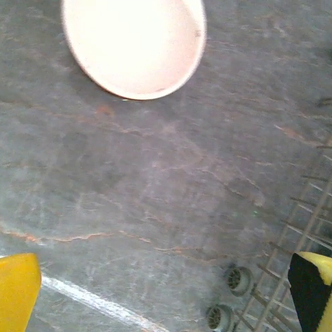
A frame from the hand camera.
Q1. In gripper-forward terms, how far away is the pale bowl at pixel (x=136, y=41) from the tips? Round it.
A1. 21 centimeters.

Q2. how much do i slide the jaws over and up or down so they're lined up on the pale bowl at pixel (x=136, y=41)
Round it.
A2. Left 3 centimeters; up 7 centimeters.

